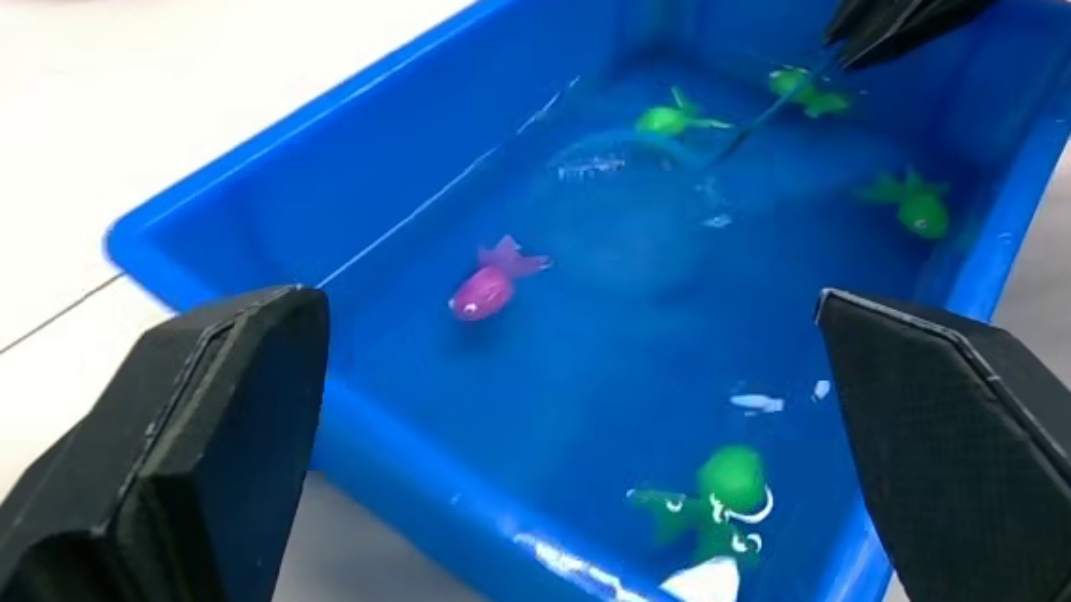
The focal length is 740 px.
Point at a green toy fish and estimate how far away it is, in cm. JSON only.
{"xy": [923, 214], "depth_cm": 27.2}
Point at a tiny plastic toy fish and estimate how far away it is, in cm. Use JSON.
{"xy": [661, 120], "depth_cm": 32.0}
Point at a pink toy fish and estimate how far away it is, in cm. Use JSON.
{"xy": [486, 293], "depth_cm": 24.2}
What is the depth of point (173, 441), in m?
0.059
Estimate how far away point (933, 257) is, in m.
0.259
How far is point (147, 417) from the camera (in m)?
0.061
